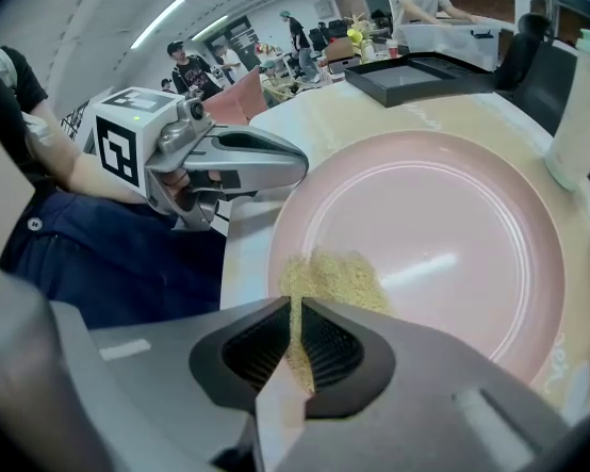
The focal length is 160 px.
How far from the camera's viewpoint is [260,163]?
12.7cm

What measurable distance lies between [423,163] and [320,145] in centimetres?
14.9

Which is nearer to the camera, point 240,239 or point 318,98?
point 240,239

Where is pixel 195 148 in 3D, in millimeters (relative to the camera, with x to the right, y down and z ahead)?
(-90, -76, 118)

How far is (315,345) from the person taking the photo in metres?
0.096

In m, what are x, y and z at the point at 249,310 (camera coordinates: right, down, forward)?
(-0.026, 0.044, 0.090)

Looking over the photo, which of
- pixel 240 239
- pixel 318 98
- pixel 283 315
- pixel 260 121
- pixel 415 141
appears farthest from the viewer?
pixel 260 121

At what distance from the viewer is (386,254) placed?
125mm

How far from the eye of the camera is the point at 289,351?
112mm

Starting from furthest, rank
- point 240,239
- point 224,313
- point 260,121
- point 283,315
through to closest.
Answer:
point 260,121 > point 240,239 > point 283,315 > point 224,313

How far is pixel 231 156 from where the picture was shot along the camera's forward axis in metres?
0.122

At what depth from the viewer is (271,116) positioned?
0.351m

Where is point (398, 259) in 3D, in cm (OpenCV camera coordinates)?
(8.5, 2.1, 11.9)

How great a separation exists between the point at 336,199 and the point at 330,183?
0.058ft

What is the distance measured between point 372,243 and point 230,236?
174mm

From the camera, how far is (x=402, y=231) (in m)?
0.126

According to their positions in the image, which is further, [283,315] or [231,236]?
[231,236]

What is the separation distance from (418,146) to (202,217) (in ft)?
0.830

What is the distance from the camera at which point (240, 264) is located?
186 millimetres

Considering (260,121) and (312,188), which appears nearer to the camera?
(312,188)

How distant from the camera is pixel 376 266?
0.125m

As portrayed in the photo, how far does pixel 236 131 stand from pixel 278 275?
149mm

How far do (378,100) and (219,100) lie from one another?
52.26 inches
